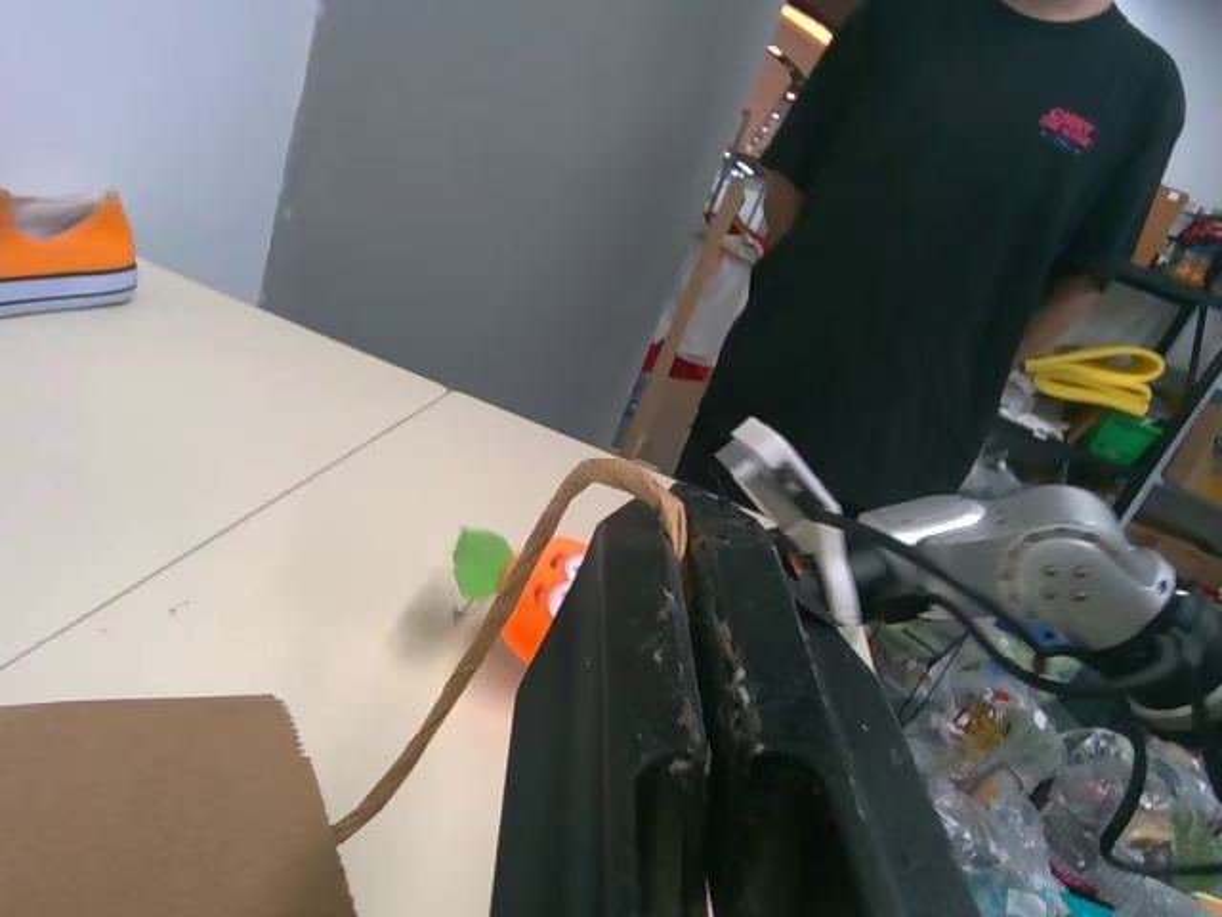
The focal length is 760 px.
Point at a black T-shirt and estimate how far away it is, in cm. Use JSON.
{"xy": [955, 230], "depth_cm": 85.9}
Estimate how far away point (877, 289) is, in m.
0.88
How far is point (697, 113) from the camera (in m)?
0.95
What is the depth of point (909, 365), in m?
0.89
